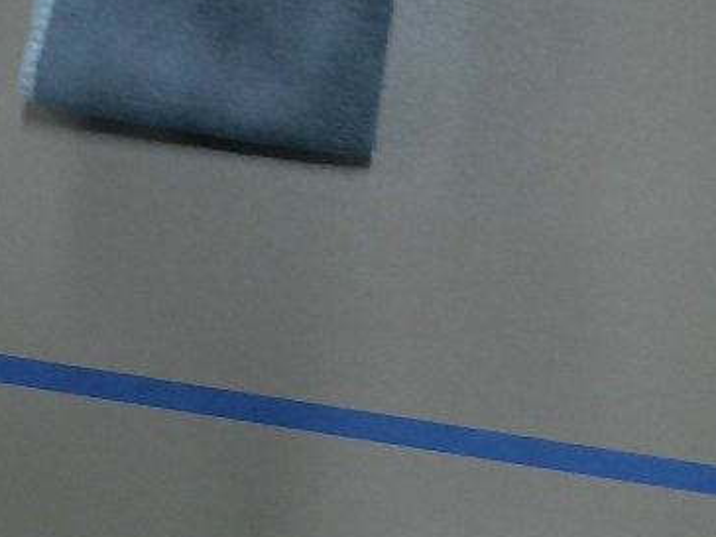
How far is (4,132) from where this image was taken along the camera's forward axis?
0.318m

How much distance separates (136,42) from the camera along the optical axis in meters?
0.313

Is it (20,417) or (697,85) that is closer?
(20,417)

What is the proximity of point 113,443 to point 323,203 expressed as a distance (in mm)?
112

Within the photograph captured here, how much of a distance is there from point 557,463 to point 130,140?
0.614 ft

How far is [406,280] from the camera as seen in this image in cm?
32.1

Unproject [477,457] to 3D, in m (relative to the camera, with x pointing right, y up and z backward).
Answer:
(0.041, -0.065, -0.317)

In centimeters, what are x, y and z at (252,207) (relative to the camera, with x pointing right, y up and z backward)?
(-3.7, 2.2, -32.0)

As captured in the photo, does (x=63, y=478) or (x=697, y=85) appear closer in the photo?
(x=63, y=478)

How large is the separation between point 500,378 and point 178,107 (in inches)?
5.75

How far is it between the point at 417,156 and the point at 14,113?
144 millimetres

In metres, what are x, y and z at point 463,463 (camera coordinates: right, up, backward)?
(0.036, -0.067, -0.316)

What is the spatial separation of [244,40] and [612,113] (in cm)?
13.1

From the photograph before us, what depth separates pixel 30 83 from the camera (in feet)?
1.006

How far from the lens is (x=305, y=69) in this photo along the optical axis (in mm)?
316

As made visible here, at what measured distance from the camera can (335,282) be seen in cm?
32.0

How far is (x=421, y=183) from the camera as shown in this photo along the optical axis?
324mm

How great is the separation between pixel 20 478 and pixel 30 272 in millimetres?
73

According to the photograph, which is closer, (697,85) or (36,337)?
(36,337)

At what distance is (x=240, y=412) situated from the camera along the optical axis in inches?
12.36

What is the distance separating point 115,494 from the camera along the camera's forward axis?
30.9cm
